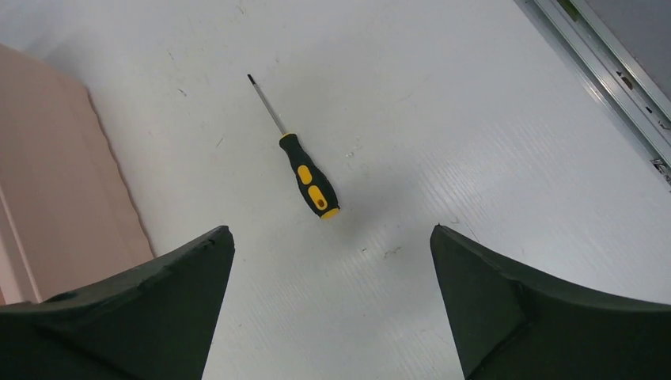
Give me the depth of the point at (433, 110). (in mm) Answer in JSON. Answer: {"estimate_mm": 293}
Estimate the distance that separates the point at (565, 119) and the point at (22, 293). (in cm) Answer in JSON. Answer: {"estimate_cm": 40.0}
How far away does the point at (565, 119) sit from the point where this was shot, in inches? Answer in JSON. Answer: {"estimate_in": 10.7}
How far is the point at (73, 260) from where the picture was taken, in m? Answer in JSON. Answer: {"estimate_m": 0.251}
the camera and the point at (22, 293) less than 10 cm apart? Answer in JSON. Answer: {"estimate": false}
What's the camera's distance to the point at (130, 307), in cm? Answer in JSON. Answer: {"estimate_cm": 7.5}
